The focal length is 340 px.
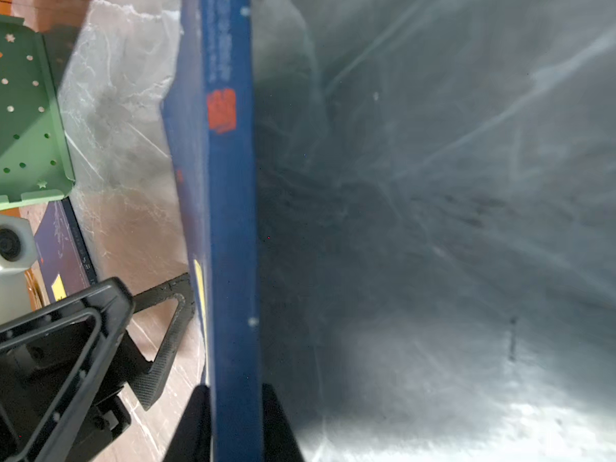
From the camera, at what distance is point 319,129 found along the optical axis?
13.4cm

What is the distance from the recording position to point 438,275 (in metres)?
0.119

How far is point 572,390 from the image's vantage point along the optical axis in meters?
0.106

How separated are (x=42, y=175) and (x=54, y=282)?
155 mm

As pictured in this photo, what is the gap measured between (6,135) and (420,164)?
15.29 inches

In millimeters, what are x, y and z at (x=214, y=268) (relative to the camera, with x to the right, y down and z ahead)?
(-17, 6, 59)

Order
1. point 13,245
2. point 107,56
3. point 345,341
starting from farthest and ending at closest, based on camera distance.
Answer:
point 107,56 → point 13,245 → point 345,341

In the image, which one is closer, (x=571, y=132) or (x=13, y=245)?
(x=571, y=132)

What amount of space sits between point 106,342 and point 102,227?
21.1cm

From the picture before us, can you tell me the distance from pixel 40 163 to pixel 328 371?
347mm

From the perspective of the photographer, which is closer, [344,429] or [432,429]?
[432,429]

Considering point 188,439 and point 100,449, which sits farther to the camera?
point 100,449

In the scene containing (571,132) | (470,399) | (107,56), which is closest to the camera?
(571,132)

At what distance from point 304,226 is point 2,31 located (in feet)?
1.349

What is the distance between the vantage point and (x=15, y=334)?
121 mm

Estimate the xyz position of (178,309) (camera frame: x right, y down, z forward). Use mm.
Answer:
(-80, 46, 203)

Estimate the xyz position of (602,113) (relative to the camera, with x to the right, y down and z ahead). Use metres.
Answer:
(0.063, -0.025, 0.090)

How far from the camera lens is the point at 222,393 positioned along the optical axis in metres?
0.063

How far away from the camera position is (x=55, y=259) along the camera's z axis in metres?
0.383

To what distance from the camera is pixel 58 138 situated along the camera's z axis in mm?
324

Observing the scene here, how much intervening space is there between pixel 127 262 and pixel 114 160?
0.082 metres

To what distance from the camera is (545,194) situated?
9.9 cm

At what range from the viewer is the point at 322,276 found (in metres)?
0.147
